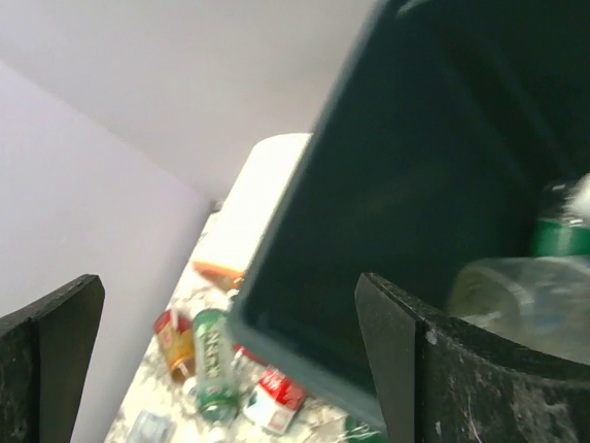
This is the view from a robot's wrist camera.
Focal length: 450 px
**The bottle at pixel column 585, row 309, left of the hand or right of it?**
right

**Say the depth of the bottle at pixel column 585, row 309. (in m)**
around 0.247 m

